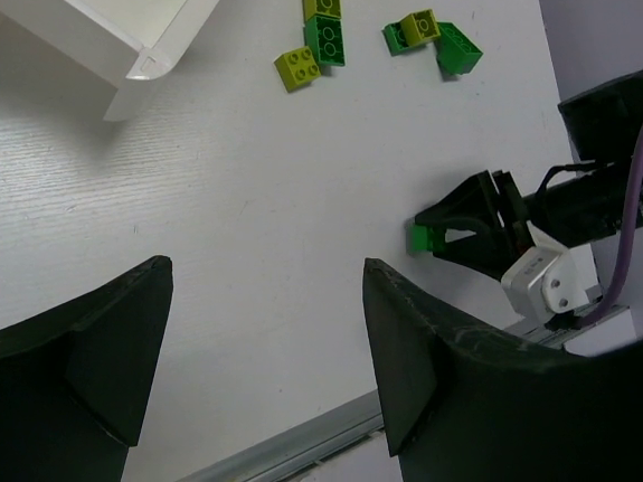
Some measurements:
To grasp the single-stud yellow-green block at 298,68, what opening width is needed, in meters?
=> around 0.036 meters
